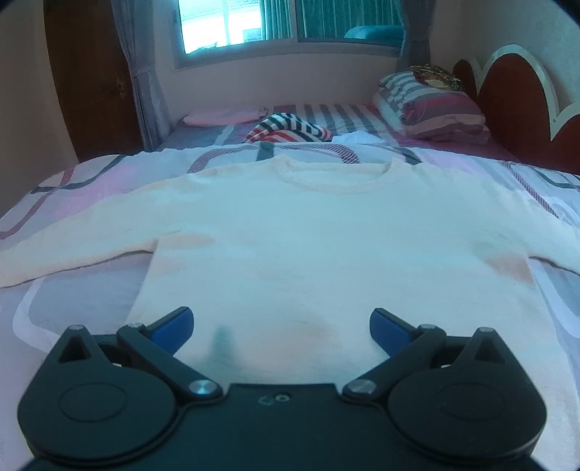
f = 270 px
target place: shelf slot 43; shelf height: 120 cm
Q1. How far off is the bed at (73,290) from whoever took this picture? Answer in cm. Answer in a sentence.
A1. As far as I can tell, the bed at (73,290) is 21.6 centimetres from the camera.

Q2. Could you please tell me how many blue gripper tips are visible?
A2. There are two blue gripper tips visible.

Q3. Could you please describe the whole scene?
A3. A pale long-sleeved top is spread out flat on a striped, patterned sheet, with its sleeves stretched out to both sides. Two black gripper parts with blue tips reach in from the bottom edge. Behind the top are a striped pillow, some folded cloth, a curved wooden headboard and a window with curtains.

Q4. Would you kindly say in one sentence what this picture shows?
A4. The picture shows a light-coloured long-sleeved garment laid flat on patterned bedding in a bedroom, with two black grippers in front of it.

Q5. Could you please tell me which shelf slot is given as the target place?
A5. The target place is shelf slot 43.

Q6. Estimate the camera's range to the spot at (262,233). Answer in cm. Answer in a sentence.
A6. Looking through the camera, the spot at (262,233) is about 26.3 centimetres away.

